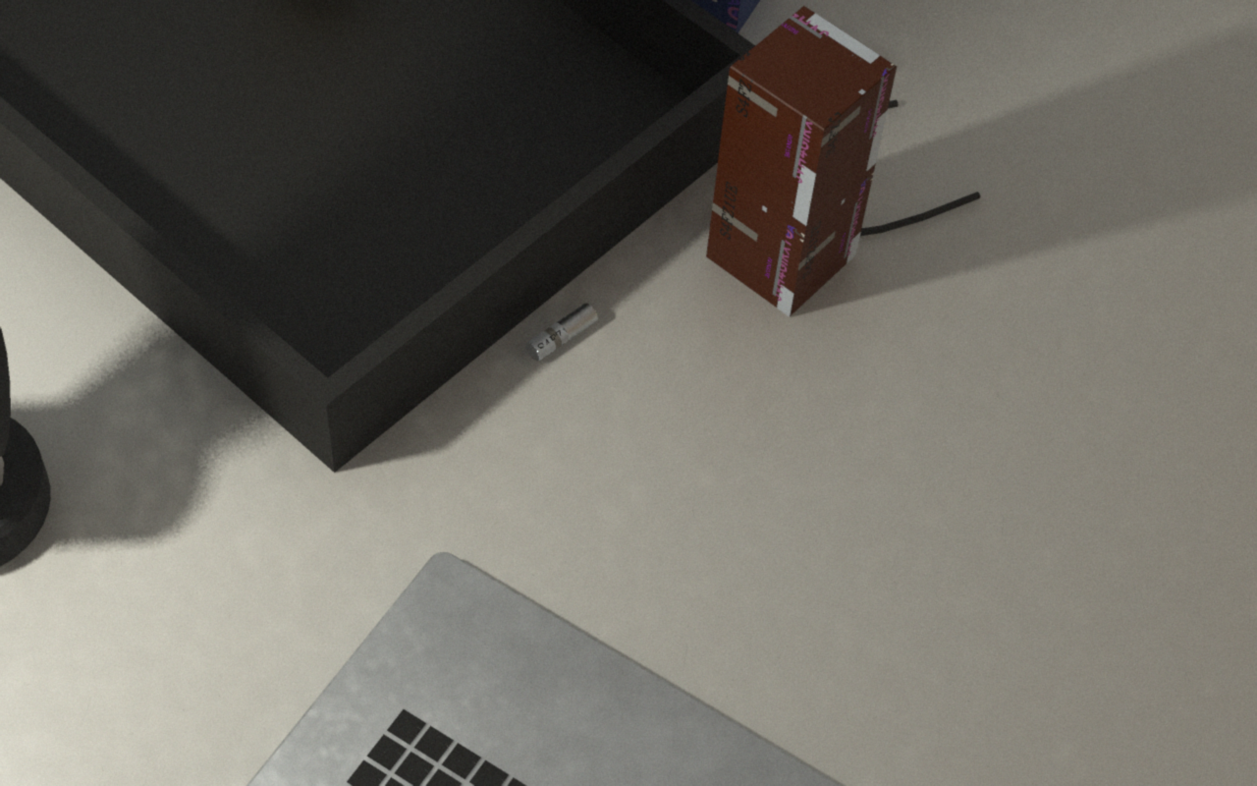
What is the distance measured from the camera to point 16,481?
1.280 metres

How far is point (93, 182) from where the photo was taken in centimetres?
135.9

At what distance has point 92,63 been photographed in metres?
1.511

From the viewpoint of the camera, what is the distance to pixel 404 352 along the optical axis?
4.287ft

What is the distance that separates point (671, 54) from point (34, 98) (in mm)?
442

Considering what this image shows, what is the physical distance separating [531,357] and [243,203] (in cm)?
22.9

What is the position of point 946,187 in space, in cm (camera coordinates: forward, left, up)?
(148.8, -21.9, 14.2)

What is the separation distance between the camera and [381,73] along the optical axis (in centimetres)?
151.8

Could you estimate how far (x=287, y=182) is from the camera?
145.9cm

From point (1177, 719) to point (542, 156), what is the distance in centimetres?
56.4

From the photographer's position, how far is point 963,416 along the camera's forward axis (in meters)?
1.381

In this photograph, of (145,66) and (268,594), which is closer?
(268,594)

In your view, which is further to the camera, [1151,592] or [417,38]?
[417,38]

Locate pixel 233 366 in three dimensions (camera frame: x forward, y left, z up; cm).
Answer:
(134.9, 24.7, 1.6)

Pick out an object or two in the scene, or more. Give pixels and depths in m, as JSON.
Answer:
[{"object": "battery", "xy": [562, 331], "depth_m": 1.387}]

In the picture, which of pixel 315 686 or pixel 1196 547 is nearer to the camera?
pixel 315 686

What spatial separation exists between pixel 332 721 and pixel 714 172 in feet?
1.585

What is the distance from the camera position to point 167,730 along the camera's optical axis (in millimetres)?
1233
